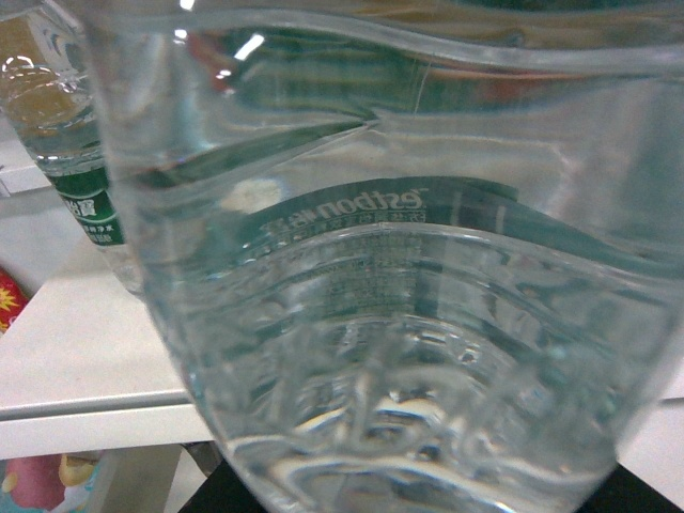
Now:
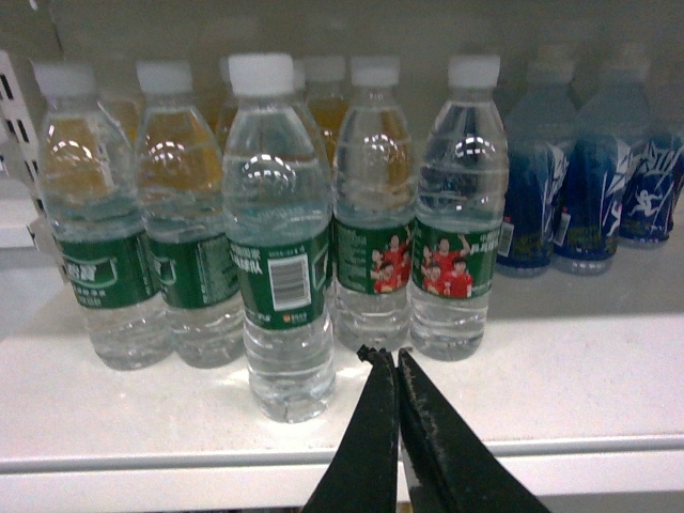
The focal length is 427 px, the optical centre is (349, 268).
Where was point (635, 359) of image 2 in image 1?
out of view
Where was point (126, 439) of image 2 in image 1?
[166, 375]
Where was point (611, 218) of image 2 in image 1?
out of view
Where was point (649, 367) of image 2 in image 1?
out of view
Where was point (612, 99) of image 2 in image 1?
out of view
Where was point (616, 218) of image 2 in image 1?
out of view
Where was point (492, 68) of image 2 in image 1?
out of view
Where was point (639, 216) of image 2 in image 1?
out of view
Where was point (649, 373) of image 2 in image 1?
out of view
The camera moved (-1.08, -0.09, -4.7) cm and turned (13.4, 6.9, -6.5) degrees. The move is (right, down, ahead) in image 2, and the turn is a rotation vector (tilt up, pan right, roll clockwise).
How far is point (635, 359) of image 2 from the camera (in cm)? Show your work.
Same point in image 1: out of view, so can't triangulate
Depth by eye: about 34.6 cm
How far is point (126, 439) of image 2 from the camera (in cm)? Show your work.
Same point in image 1: (166, 375)
Lens distortion: small
Without the rotation = (166, 375) rotated by (-13.4, -6.9, 6.5) degrees = (62, 472)
Parallax in x = 62 - 126 = -64 px
Pixels from centre = 62 - 349 = -287 px
Depth = (focal length * move right - pixels from centre * move ahead) / parallax = (427 * (-1.08) - (-287) * (-4.7)) / (-64) = (-461.16 - 1348.9) / (-64) = -1810.06 / (-64) = 28.3 cm
